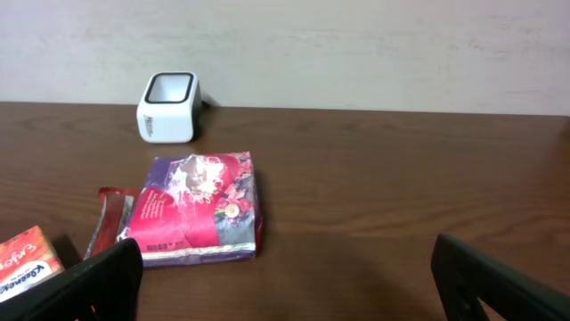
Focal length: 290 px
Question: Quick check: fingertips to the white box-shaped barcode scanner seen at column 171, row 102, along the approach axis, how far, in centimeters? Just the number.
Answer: 38.2

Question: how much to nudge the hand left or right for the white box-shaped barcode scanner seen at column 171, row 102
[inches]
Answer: left 7.1

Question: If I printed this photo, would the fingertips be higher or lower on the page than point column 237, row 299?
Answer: higher

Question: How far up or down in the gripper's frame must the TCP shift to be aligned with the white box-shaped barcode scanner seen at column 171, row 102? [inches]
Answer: down 1.4

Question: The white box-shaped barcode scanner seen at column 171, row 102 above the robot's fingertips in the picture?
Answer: yes

